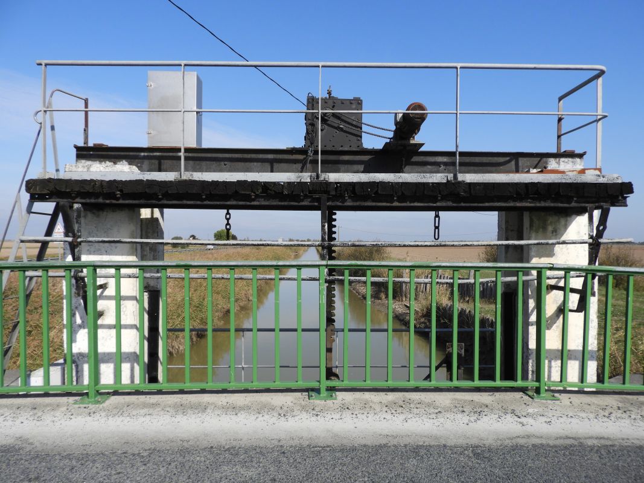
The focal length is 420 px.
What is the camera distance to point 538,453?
2750 mm

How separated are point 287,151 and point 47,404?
4215 millimetres

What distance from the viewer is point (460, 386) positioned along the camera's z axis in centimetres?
365

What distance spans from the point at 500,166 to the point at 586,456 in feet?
14.8

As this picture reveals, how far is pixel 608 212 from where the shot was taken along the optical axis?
5.42m

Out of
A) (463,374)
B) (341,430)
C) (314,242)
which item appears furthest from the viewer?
(463,374)

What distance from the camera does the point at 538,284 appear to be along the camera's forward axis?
12.1 feet

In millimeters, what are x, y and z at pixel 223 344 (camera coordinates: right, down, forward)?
(-3787, 3937, 16125)

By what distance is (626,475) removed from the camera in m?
2.53

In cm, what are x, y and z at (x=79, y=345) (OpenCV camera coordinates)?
(-327, 139, 567)

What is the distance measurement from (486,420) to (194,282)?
22.0 meters

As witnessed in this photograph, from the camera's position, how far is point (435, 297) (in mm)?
3535

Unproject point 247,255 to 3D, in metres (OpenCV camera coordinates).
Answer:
(-7.55, 1.44, 42.88)

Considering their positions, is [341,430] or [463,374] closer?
[341,430]

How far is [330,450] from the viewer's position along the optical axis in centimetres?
276

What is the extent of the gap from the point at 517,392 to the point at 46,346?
161 inches

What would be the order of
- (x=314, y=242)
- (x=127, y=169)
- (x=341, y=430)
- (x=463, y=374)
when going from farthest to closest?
(x=463, y=374), (x=127, y=169), (x=314, y=242), (x=341, y=430)

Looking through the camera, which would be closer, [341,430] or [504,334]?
[341,430]

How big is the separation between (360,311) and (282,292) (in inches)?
317

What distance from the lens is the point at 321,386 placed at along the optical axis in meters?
3.61

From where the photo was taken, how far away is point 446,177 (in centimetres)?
561

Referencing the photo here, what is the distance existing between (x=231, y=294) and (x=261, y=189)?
6.64 feet

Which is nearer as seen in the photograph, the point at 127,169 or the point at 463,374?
the point at 127,169
